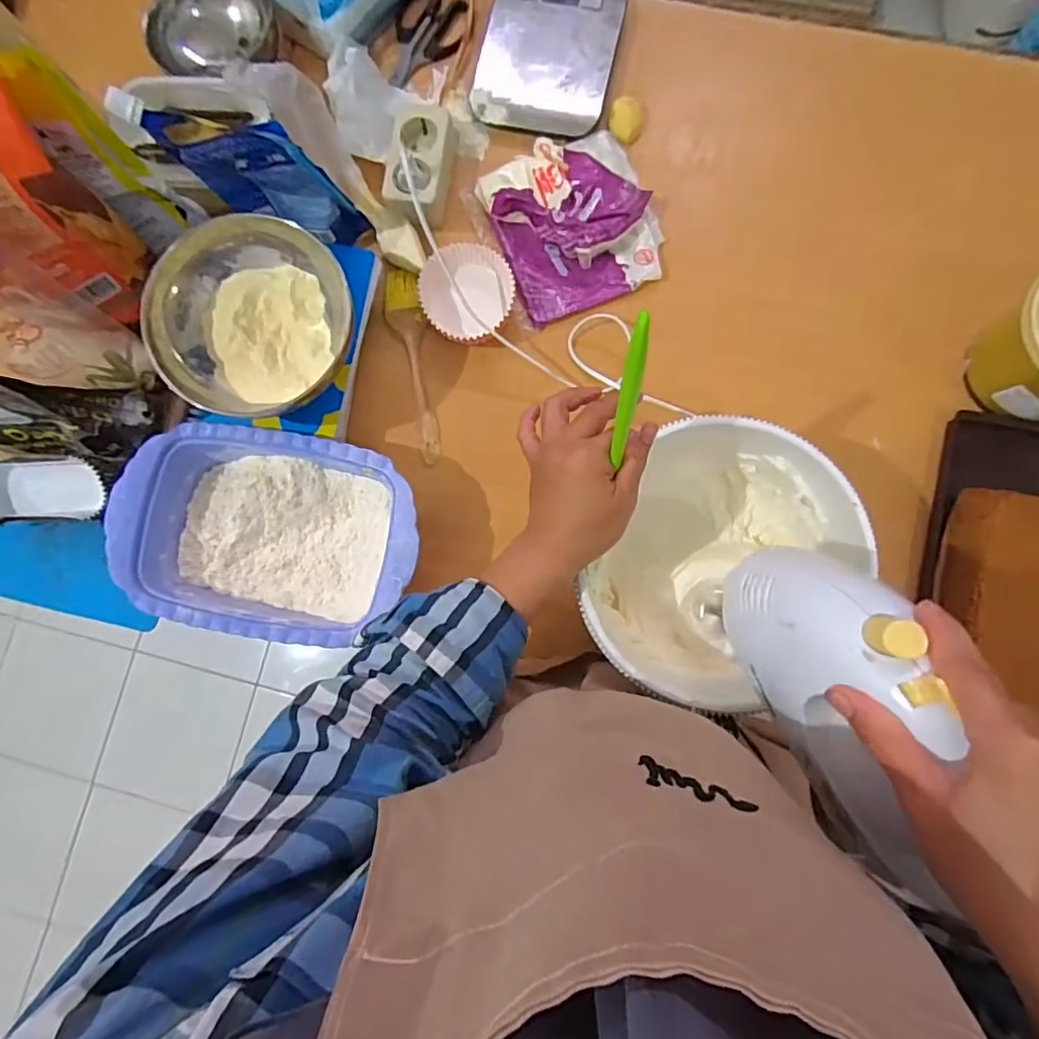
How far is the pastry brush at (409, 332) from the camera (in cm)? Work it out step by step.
Opposite edges: (395, 266), (428, 464)
Physical span parallel to the image plane ≈ 20.4 cm
Apparent span = sqrt((428 - 395)^2 + (464 - 266)^2) = 201 px
Focal length ≈ 570 px
Distance = focal length * physical span / apparent span = 570 * 20.4 / 201 = 57.9 cm
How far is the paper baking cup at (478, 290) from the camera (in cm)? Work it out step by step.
Opposite edges: (466, 242), (466, 343)
Physical span parallel to the image plane ≈ 10.0 cm
Apparent span = 343 - 242 = 101 px
Distance = focal length * physical span / apparent span = 570 * 10.0 / 101 = 56.4 cm
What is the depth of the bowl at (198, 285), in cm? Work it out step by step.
Opposite edges: (139, 316), (353, 316)
Physical span parallel to the image plane ≈ 18.8 cm
Apparent span = 353 - 139 = 214 px
Distance = focal length * physical span / apparent span = 570 * 18.8 / 214 = 50.1 cm
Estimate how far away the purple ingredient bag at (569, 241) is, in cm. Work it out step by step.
Opposite edges: (540, 137), (608, 302)
Physical span parallel to the image plane ≈ 17.9 cm
Apparent span = sqrt((608 - 540)^2 + (302 - 137)^2) = 178 px
Distance = focal length * physical span / apparent span = 570 * 17.9 / 178 = 57.3 cm
